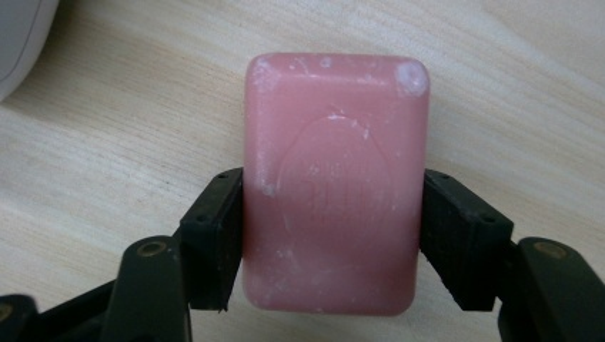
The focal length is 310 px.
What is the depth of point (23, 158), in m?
0.117
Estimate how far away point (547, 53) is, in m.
0.109
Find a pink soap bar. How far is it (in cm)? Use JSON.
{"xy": [337, 106], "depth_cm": 7.6}
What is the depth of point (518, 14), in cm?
10.8
